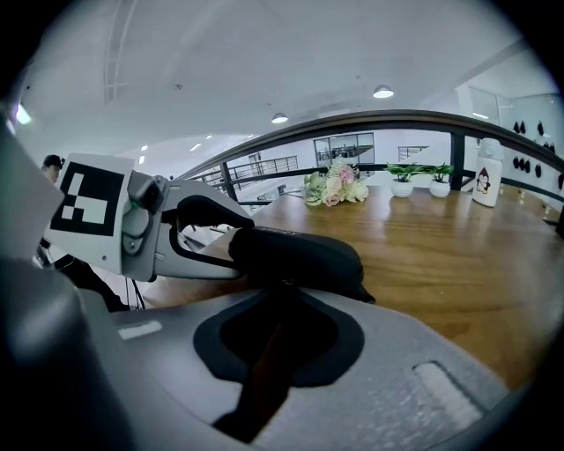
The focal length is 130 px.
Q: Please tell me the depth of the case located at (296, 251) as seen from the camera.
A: Estimated at 11.5 cm.
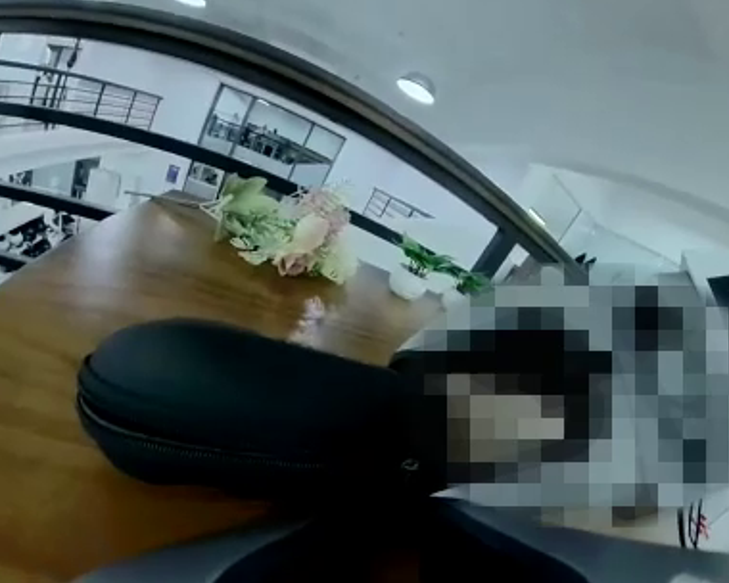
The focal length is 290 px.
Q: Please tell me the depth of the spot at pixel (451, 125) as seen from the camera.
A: Estimated at 366.8 cm.
